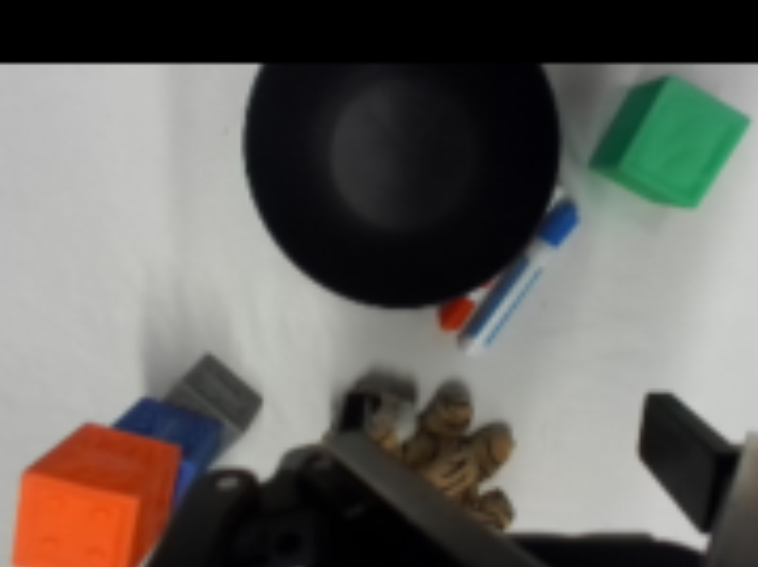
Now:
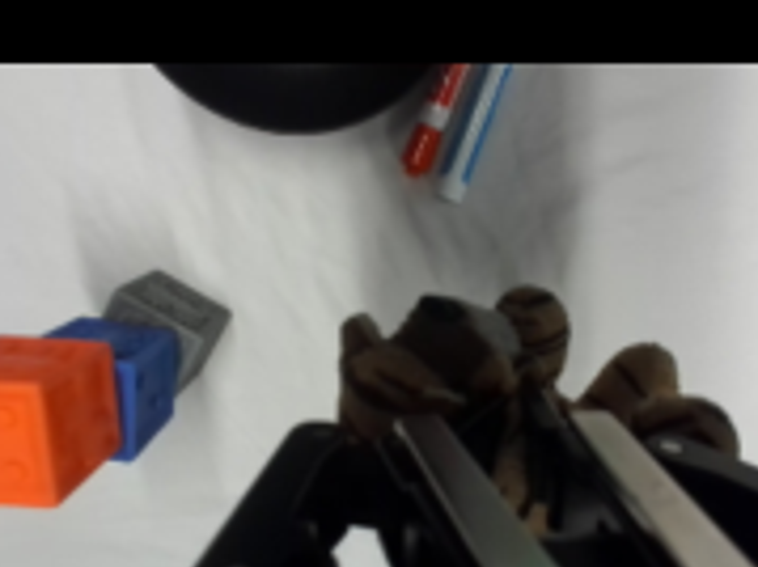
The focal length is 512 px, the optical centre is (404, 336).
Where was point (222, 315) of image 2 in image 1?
[255, 402]
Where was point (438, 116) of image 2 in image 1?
[477, 292]
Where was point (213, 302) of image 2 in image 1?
[250, 390]
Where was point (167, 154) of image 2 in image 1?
[243, 266]
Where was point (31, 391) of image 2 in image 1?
[130, 503]
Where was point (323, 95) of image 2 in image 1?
[389, 258]
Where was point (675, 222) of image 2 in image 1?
[643, 406]
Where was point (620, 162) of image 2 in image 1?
[610, 353]
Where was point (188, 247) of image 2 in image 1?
[240, 341]
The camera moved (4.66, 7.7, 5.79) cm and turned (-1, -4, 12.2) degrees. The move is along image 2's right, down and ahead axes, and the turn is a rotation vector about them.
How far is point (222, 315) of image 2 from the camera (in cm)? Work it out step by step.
Same point in image 1: (255, 402)
Lens distortion: small
Without the rotation = (255, 402) rotated by (1, 4, -12.2) degrees = (309, 418)
Shift in y = 418 − 315 = 103 px
Pixels from centre = 418 − 336 = 82 px
Depth = (focal length × move down − pixels from centre × move ahead) / shift = (512 × 7.7 − 82 × 5.79) / 103 = (3942.4 − 474.78) / 103 = 3467.62 / 103 = 33.7 cm
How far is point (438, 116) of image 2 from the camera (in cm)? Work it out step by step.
Same point in image 1: (477, 292)
Lens distortion: small
Without the rotation = (477, 292) rotated by (1, 4, -12.2) degrees = (502, 264)
Shift in y = 264 − 116 = 148 px
Pixels from centre = 264 − 336 = -72 px
Depth = (focal length × move down − pixels from centre × move ahead) / shift = (512 × 7.7 − (-72) × 5.79) / 148 = (3942.4 − (-416.88)) / 148 = 4359.28 / 148 = 29.5 cm
